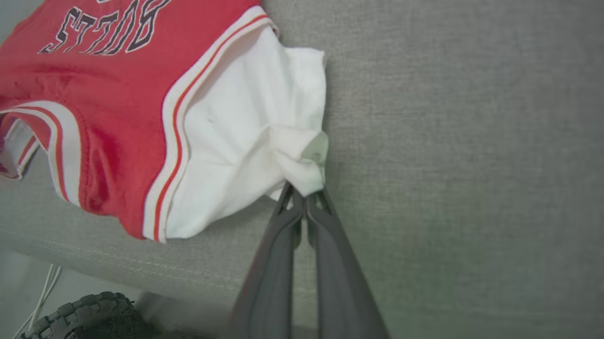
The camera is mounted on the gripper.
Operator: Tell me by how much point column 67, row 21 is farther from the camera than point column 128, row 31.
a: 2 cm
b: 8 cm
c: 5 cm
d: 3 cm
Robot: d
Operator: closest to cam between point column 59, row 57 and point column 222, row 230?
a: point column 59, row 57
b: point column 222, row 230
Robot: b
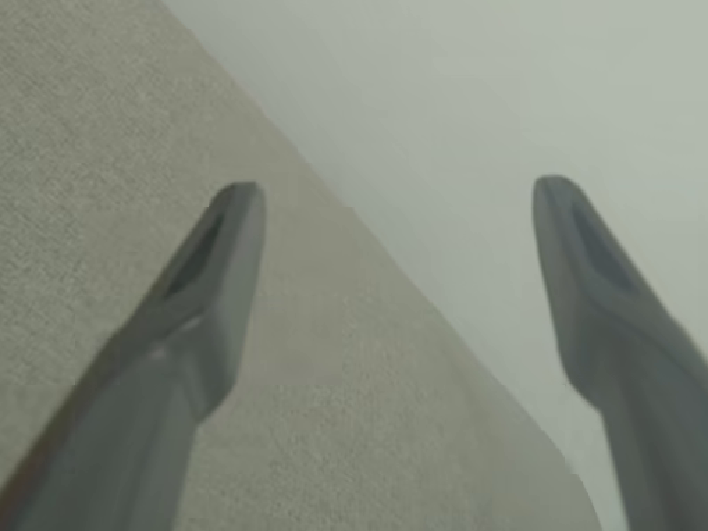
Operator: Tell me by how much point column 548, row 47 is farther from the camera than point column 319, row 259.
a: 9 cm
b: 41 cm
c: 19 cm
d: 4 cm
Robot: c
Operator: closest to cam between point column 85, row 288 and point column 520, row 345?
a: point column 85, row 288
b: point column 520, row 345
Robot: a
